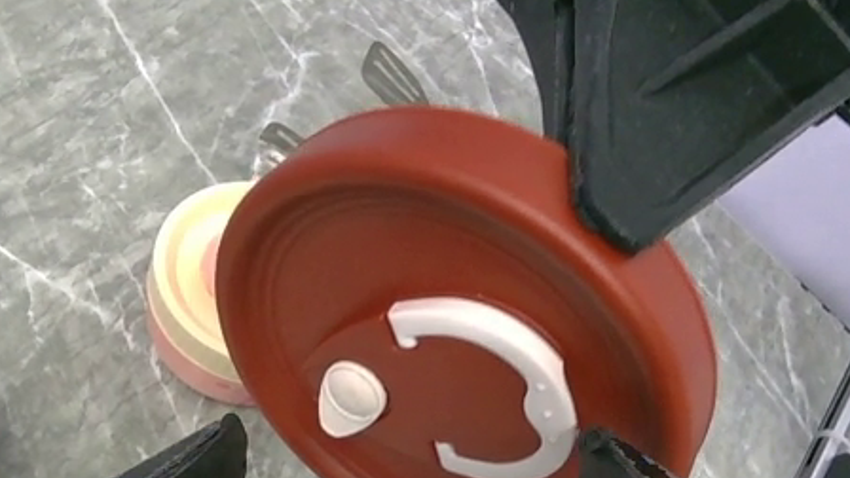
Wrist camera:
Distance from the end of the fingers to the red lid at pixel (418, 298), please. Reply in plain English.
That's about 2.8 cm.
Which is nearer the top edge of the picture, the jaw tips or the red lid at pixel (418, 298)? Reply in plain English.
The red lid at pixel (418, 298) is nearer the top of the picture than the jaw tips.
